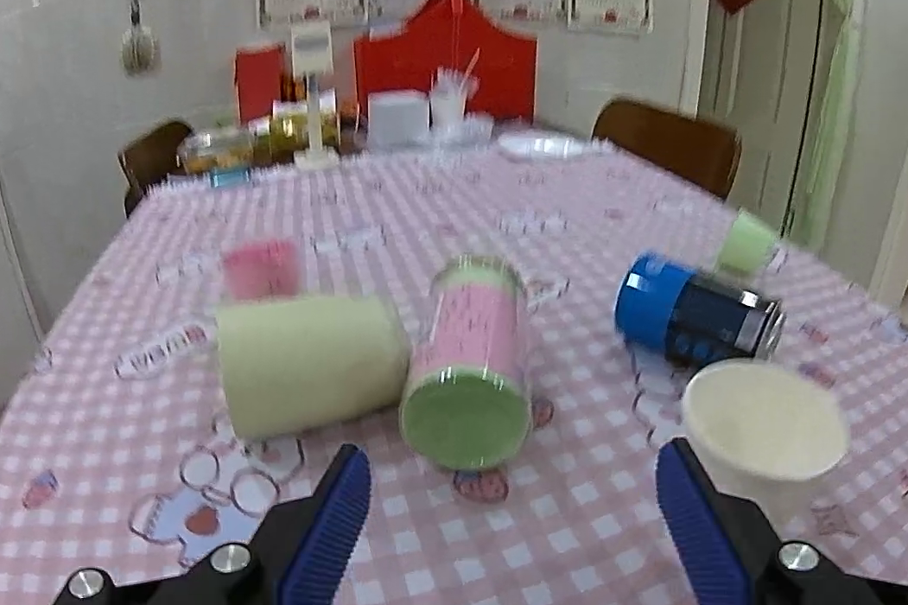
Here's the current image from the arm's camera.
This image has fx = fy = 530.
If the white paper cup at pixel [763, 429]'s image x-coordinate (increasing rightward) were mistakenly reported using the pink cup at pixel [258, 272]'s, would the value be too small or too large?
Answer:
Too small
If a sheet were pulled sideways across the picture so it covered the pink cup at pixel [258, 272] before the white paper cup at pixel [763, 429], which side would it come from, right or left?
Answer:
Left
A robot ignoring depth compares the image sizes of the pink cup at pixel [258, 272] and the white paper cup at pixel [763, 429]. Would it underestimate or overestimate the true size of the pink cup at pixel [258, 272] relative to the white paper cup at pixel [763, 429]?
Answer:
Underestimate
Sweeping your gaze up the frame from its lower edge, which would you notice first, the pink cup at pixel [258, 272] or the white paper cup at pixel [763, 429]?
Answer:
The white paper cup
